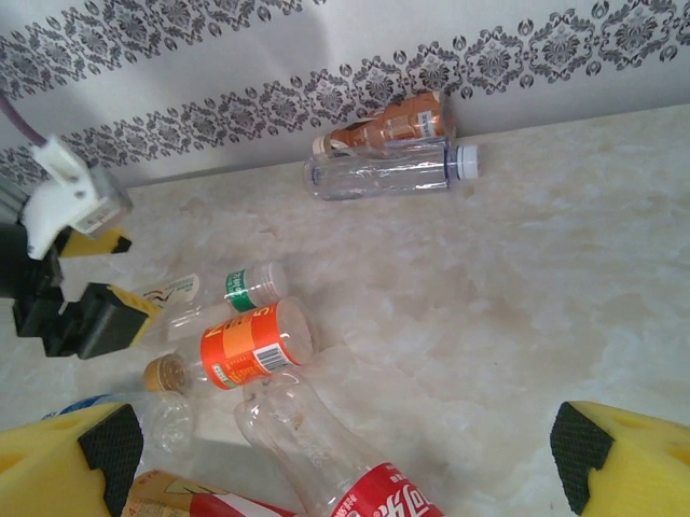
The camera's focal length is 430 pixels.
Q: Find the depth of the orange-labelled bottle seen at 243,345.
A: ~342 millimetres
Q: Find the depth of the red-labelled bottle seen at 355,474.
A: ~258 millimetres
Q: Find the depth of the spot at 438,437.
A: ~307 millimetres
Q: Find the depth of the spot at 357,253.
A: ~432 millimetres
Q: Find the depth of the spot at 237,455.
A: ~353 millimetres
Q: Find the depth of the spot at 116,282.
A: ~544 millimetres
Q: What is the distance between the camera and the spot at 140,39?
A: ~462 millimetres
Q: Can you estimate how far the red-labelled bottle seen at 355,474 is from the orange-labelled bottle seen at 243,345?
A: ~137 millimetres
